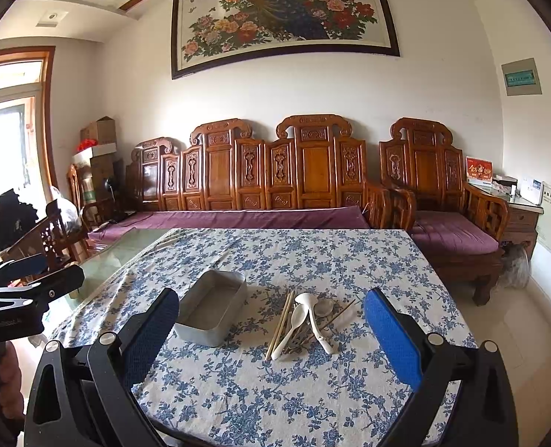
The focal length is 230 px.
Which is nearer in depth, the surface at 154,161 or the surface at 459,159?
The surface at 459,159 sits closer.
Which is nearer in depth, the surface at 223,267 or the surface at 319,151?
The surface at 223,267 sits closer.
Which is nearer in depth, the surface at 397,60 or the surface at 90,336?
The surface at 90,336 sits closer.
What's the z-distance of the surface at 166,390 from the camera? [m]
It's 0.293 metres away.
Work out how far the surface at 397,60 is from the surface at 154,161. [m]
They're about 2.141 metres apart.
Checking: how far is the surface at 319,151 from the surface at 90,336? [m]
My estimate is 1.545 metres.
